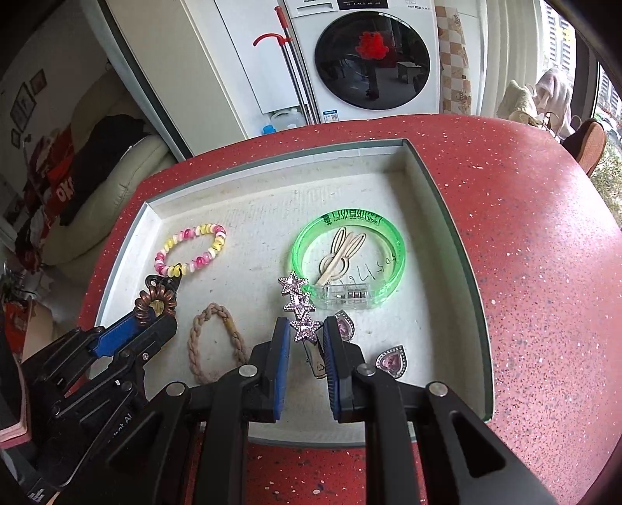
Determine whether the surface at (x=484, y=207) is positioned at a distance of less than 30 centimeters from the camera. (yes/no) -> Yes
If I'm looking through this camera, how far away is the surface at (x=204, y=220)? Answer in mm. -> 229
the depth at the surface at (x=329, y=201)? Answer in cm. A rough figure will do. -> 20
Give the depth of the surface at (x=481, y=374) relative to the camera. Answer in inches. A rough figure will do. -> 3
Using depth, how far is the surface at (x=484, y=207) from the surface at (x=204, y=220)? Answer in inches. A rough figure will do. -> 11
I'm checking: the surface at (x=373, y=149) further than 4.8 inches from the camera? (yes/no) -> Yes
